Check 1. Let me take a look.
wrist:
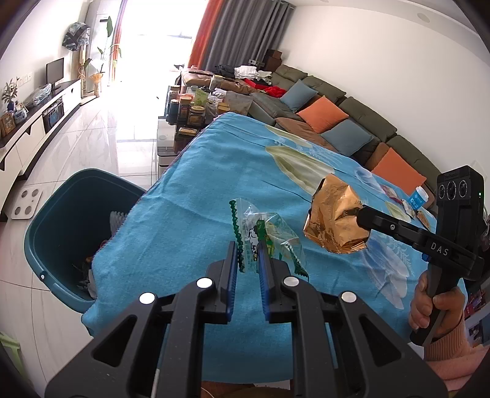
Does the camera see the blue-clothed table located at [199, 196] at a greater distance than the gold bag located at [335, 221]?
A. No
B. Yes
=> B. Yes
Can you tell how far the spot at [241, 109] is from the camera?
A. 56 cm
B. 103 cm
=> B. 103 cm
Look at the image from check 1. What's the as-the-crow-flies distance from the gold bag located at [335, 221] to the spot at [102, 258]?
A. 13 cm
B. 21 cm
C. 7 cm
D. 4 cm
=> B. 21 cm
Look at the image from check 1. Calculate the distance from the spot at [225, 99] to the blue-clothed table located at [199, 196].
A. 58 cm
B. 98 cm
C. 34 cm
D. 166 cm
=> B. 98 cm
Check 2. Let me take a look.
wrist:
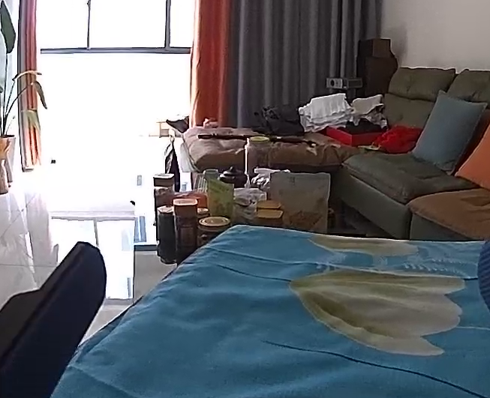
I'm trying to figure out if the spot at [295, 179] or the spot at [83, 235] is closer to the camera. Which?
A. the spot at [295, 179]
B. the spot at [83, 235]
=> A. the spot at [295, 179]
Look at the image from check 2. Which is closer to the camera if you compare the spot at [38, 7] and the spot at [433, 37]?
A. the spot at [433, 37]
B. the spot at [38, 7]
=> A. the spot at [433, 37]
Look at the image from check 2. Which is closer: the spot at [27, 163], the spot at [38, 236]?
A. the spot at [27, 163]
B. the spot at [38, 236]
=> B. the spot at [38, 236]
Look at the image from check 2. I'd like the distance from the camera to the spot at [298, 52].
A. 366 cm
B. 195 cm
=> A. 366 cm
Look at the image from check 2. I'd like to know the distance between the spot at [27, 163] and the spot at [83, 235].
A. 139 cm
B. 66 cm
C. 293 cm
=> A. 139 cm
